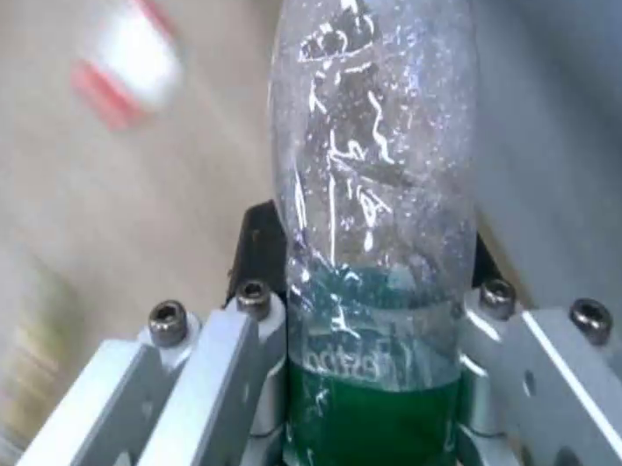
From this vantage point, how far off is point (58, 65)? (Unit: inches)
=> 29.0 inches
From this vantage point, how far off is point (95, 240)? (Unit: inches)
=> 22.2 inches
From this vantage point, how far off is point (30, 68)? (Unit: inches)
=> 30.4 inches
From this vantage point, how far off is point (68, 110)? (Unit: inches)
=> 26.9 inches
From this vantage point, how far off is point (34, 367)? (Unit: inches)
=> 20.1 inches
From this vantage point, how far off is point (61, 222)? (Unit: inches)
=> 23.7 inches
